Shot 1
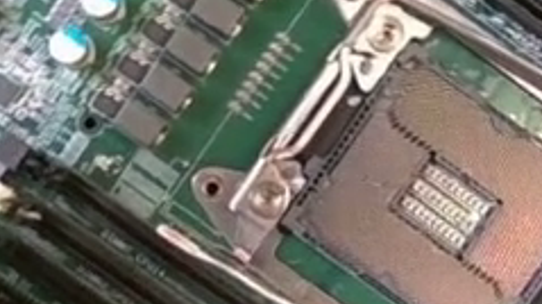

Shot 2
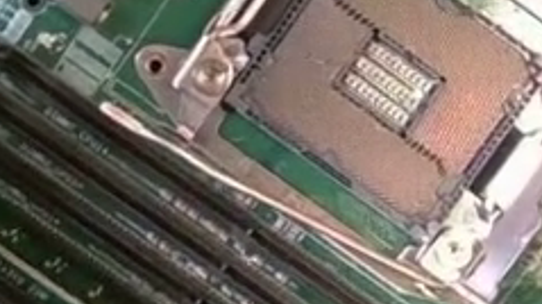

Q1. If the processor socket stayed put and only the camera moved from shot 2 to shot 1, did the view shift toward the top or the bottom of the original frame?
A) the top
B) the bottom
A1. A

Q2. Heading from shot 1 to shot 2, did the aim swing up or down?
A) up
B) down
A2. B

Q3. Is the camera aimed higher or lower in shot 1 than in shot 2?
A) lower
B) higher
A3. B

